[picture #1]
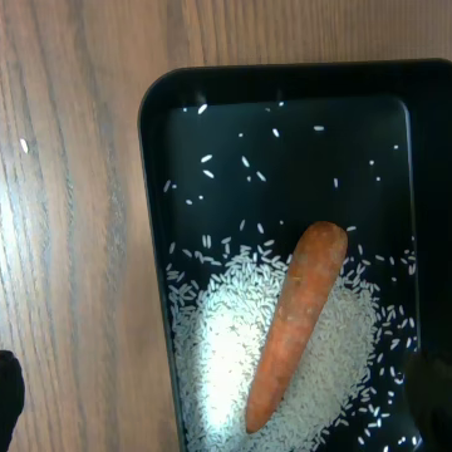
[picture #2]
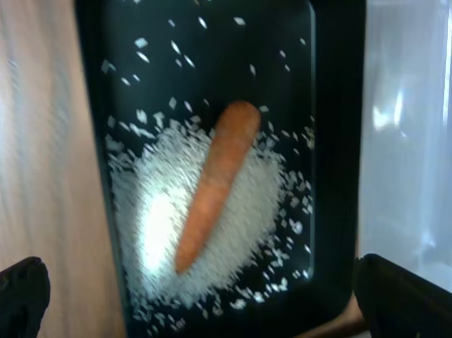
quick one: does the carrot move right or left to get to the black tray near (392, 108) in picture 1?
right

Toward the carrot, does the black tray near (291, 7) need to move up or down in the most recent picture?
down

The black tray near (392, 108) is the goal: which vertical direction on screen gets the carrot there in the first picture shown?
up

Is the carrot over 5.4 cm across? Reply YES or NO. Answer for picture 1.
NO

